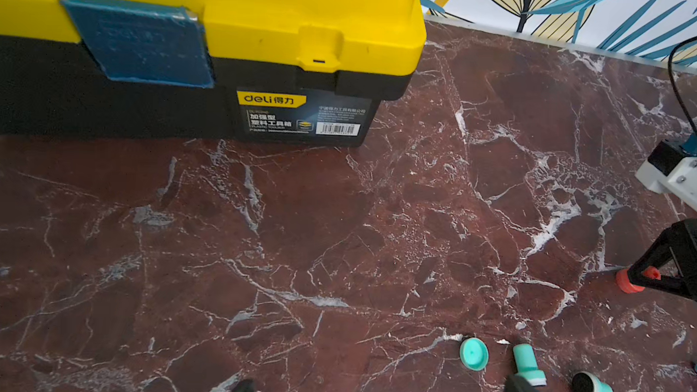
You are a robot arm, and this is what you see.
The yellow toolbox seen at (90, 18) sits 9.2 inches from the gripper's fingertips.
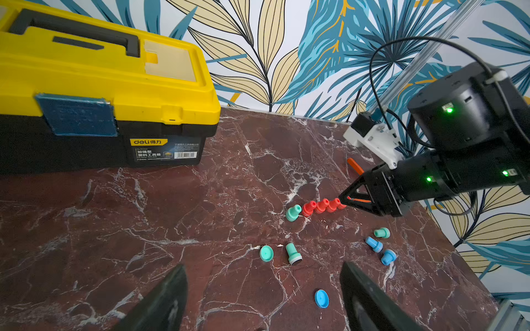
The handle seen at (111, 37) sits 14.7 inches from the gripper's fingertips.
